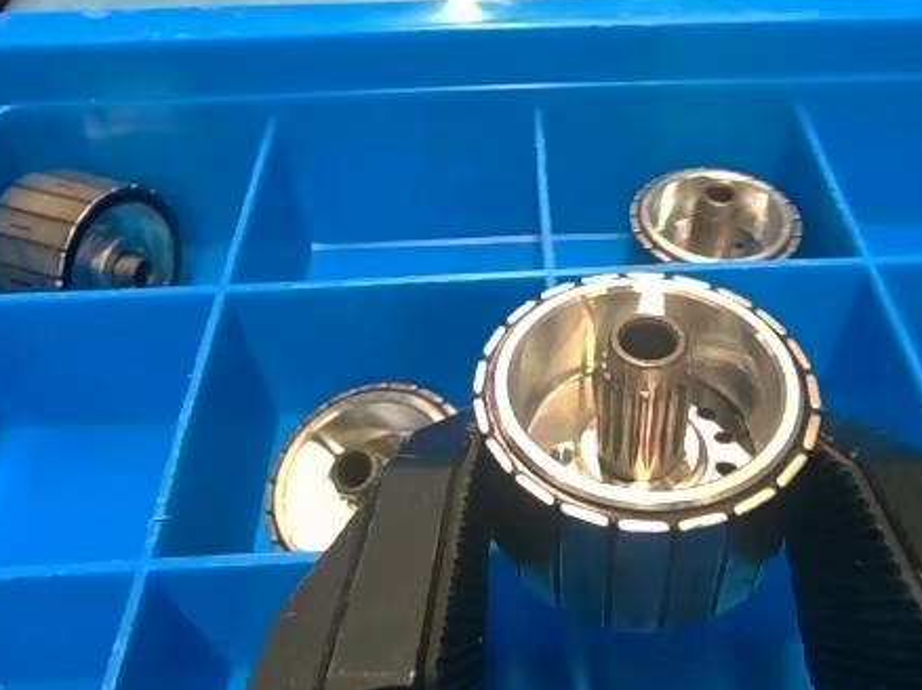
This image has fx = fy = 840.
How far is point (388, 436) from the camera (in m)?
0.14
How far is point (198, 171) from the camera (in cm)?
16.8
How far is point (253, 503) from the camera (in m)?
0.14
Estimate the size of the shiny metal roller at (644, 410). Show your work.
True span ≈ 3.9 cm
Edge pixels: (573, 611), (690, 280)
Span in the image = √((690 - 573)² + (611 - 280)²) = 351 px
